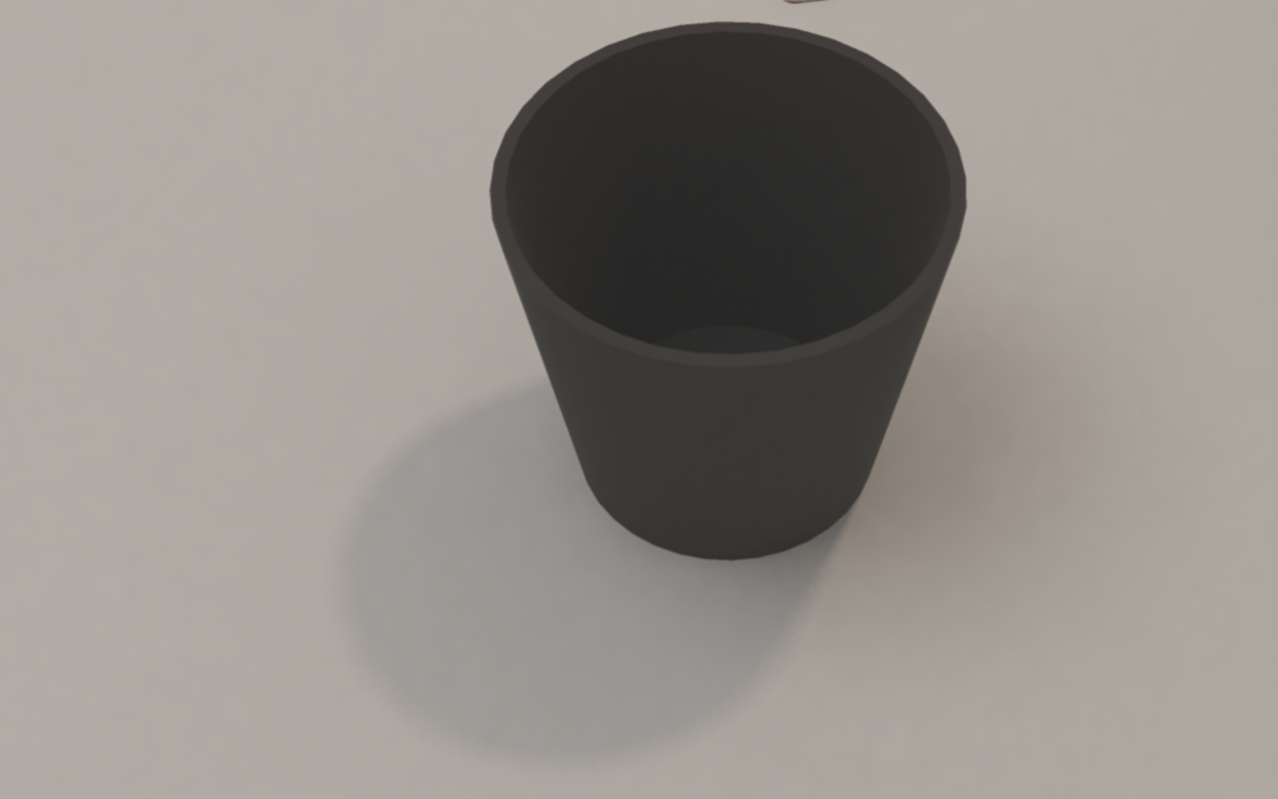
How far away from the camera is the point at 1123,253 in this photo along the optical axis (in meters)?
0.574

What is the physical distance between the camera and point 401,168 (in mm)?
596

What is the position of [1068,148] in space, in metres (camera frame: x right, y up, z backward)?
(0.101, 0.059, -0.595)

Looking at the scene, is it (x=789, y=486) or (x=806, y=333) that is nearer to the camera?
(x=789, y=486)

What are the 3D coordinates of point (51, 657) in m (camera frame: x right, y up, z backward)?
(-0.118, -0.052, -0.512)

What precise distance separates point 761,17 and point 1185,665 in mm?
206

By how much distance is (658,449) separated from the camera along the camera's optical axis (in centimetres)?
48.6

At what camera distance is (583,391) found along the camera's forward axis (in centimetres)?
48.3

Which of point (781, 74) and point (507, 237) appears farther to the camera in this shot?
point (781, 74)

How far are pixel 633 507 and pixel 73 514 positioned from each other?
0.391ft

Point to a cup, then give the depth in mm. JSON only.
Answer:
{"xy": [729, 254], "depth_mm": 545}

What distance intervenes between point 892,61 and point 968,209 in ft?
0.169

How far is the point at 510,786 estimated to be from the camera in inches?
19.31

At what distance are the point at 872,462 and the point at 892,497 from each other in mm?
14

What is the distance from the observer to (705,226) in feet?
1.770

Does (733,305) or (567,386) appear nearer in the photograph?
(567,386)

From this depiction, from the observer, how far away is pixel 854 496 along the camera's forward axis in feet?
1.727

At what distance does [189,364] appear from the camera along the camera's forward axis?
0.560 meters
